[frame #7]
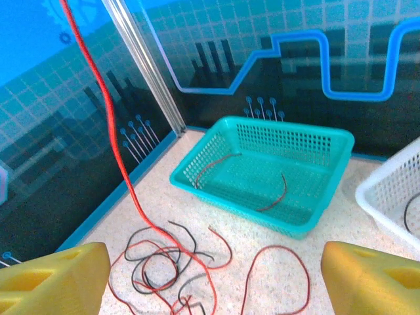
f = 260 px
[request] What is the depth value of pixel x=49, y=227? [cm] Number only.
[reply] 71.0
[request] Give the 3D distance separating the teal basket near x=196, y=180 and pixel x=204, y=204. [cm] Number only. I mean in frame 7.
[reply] 6.3
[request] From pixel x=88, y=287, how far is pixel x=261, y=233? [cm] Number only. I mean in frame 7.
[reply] 50.3
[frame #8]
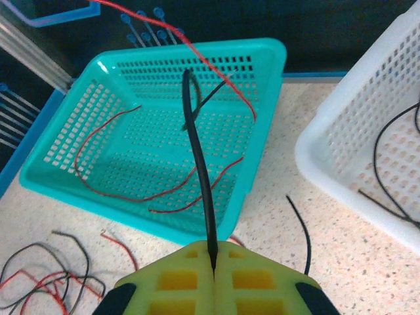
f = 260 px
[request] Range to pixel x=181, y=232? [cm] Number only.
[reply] 24.0
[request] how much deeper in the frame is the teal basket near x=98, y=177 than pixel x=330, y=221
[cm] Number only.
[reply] 16.4
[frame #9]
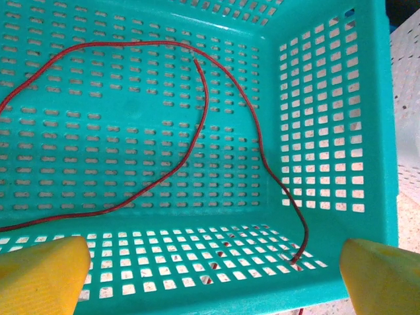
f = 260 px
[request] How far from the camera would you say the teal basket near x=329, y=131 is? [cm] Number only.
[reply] 21.7
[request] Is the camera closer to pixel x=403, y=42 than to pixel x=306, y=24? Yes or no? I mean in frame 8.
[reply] Yes.
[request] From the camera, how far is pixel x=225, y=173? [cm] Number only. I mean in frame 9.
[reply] 24.7
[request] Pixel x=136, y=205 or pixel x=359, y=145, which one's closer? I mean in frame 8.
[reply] pixel x=359, y=145
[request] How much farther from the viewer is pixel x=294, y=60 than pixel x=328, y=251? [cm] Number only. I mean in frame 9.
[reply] 5.8
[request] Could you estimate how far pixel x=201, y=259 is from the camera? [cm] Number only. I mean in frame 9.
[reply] 16.6
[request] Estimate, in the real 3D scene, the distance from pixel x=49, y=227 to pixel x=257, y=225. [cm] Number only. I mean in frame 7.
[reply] 57.2
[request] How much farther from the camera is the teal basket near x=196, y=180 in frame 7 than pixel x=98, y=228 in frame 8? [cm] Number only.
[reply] 25.4
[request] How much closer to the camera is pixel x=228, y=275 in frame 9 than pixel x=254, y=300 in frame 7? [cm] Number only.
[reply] 31.0
